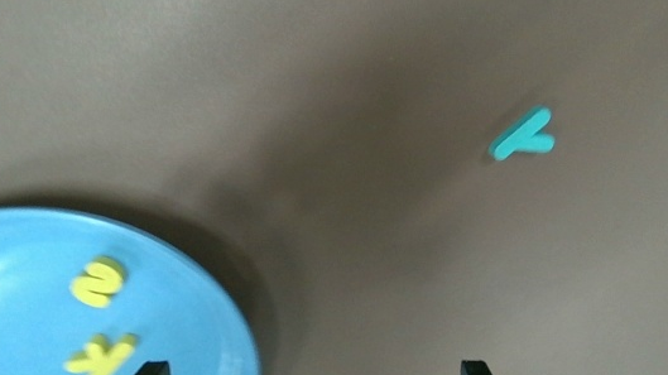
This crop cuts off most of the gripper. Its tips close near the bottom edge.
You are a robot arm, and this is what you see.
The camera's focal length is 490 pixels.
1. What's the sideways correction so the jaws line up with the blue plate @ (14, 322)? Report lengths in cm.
left by 16.3
